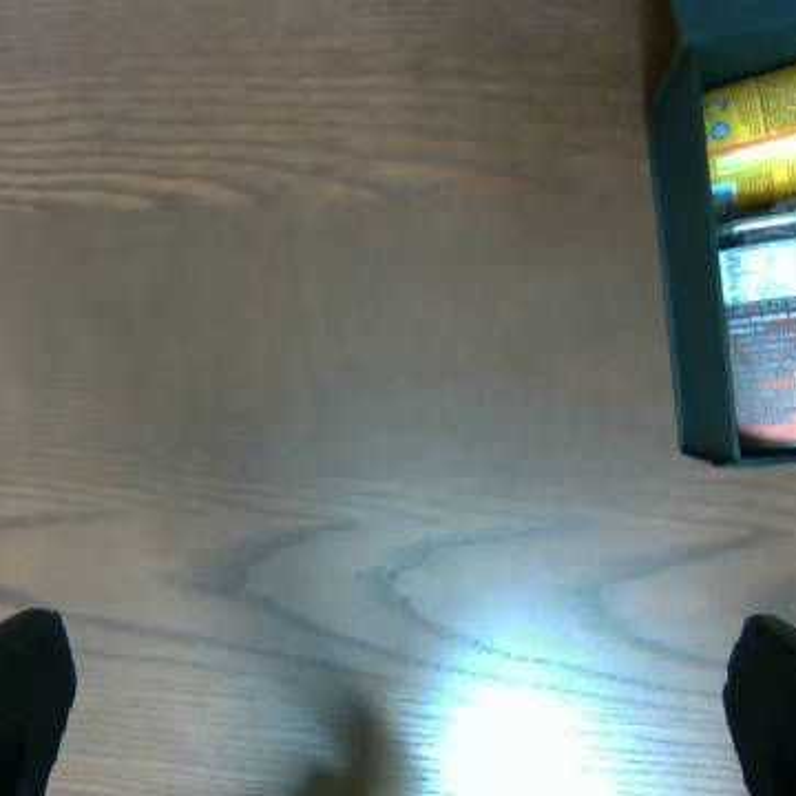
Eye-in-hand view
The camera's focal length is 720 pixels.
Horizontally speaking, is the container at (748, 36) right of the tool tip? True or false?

true

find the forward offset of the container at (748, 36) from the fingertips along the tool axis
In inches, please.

10

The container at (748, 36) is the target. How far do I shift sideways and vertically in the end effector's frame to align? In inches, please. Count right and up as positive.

[6, 3]

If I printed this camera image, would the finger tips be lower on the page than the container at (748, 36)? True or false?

true

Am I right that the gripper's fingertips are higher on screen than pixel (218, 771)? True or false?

true

